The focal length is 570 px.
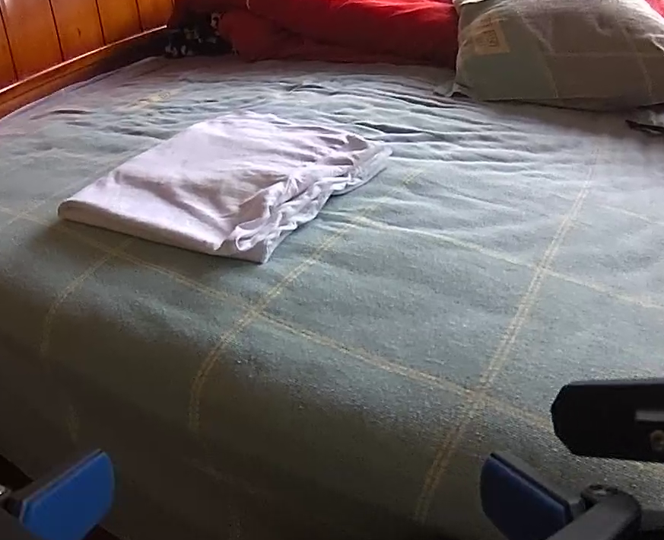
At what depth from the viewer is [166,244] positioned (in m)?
0.446

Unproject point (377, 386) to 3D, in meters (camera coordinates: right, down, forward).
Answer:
(0.026, 0.065, 0.316)

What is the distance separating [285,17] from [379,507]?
98.7 centimetres

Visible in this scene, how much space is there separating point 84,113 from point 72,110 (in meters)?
0.041

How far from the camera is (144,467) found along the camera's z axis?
38.6 centimetres

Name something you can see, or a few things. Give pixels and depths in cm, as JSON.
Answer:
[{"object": "green bedspread", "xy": [457, 295], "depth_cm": 37.8}]

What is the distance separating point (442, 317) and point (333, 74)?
2.288ft

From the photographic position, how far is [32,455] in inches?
19.53

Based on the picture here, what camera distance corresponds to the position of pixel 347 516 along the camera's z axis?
1.013 feet

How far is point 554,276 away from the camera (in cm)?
39.5

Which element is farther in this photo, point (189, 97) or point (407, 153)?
point (189, 97)

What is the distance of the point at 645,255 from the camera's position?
42.1 cm

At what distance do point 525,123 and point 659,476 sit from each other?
568 mm

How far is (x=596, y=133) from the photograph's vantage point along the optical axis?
2.260ft

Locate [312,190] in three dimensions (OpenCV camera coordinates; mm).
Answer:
(-16, -69, 490)

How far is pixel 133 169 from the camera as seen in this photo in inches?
21.42

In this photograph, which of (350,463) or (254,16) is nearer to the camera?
(350,463)

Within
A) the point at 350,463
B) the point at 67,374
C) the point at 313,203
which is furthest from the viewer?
the point at 313,203
